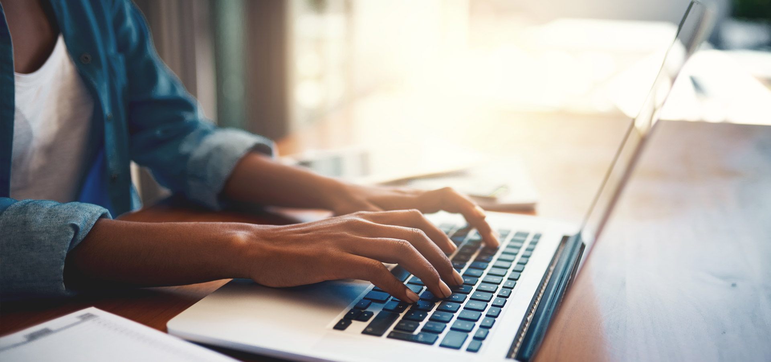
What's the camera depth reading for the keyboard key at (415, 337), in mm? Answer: 684
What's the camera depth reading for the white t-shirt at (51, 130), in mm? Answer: 1071
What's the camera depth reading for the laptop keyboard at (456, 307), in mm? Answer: 739
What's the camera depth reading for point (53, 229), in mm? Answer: 752
